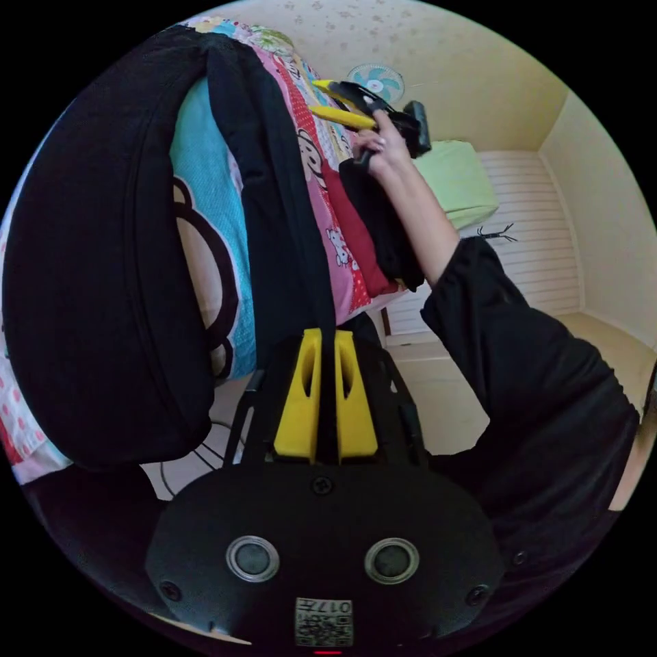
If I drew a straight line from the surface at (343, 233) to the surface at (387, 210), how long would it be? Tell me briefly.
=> 0.111 metres
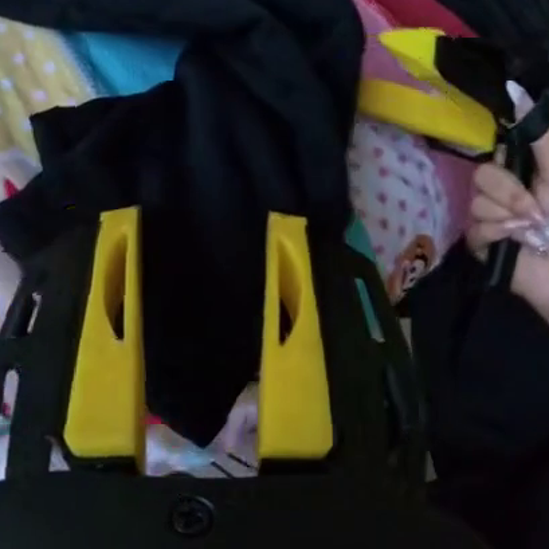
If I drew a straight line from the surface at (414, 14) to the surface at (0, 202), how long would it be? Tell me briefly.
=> 0.426 metres
